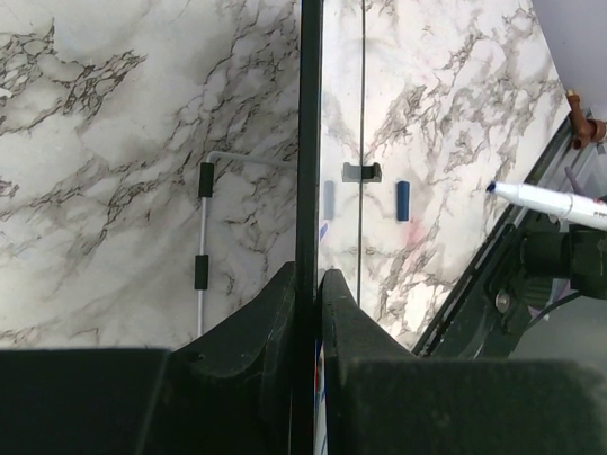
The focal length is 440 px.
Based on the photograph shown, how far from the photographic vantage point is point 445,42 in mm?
511

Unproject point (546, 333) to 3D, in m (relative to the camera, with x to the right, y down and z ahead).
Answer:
(0.359, 0.157, 0.628)

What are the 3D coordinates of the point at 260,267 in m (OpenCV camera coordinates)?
(-0.035, 0.033, 0.370)

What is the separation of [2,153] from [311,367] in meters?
0.26

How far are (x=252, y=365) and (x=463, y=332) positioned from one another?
506 mm

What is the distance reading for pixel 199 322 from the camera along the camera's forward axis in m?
0.34

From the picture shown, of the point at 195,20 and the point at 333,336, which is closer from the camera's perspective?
the point at 333,336

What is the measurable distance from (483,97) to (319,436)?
1.792 feet

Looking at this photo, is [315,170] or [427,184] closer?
[315,170]

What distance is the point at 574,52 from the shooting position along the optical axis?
0.66 meters

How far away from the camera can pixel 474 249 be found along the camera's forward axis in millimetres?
539

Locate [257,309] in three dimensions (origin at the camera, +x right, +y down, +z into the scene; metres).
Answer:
(-0.011, 0.019, 0.104)

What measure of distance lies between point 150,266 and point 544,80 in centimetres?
62.5

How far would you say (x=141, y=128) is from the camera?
31.8 centimetres

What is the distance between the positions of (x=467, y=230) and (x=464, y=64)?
205 mm

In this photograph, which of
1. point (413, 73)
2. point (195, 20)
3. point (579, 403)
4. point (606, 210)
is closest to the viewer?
point (579, 403)

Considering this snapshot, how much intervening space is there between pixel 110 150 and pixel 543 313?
59.5 cm

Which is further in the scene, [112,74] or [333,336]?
[112,74]

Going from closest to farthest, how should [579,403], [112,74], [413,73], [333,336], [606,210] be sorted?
1. [579,403]
2. [333,336]
3. [606,210]
4. [112,74]
5. [413,73]

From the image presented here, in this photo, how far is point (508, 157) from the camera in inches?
22.98

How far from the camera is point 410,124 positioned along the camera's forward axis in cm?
47.5

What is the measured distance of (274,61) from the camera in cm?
37.9

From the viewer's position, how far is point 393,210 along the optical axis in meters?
0.46
